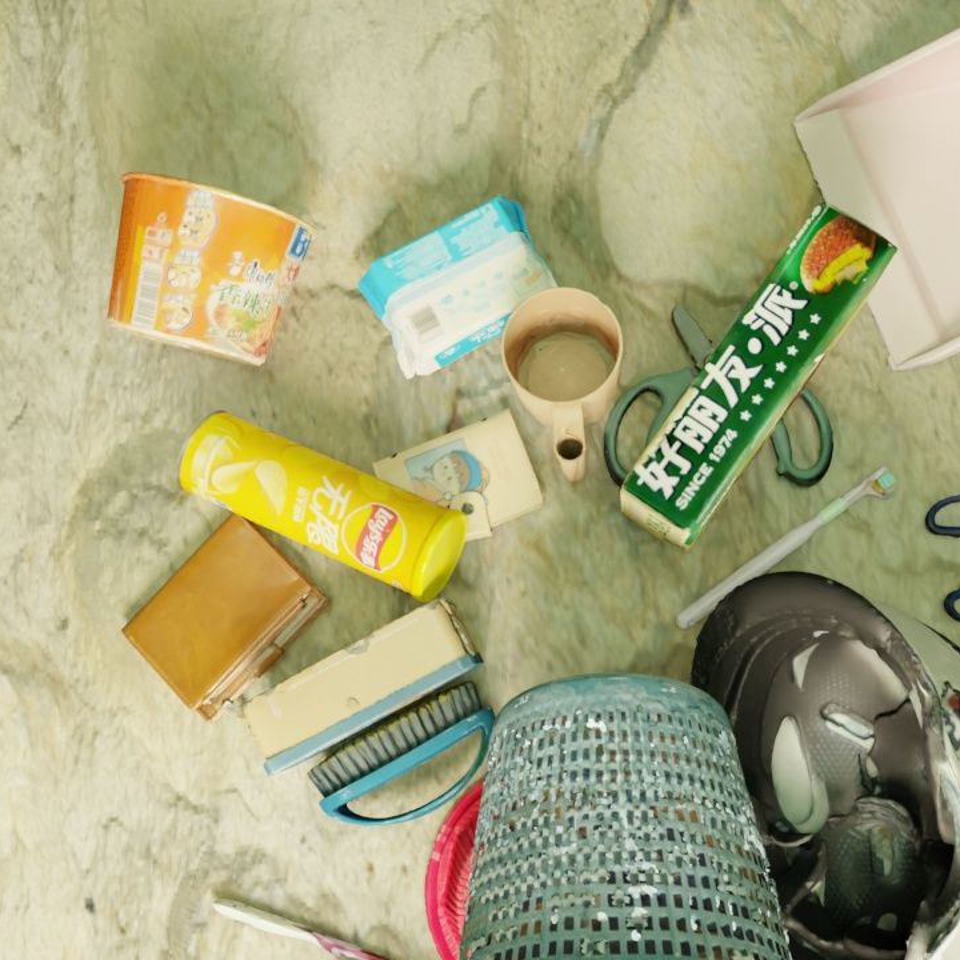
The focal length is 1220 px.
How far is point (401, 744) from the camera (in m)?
0.859
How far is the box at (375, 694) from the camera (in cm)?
88.4
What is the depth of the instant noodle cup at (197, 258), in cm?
92.3
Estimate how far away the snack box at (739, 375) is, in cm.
85.0
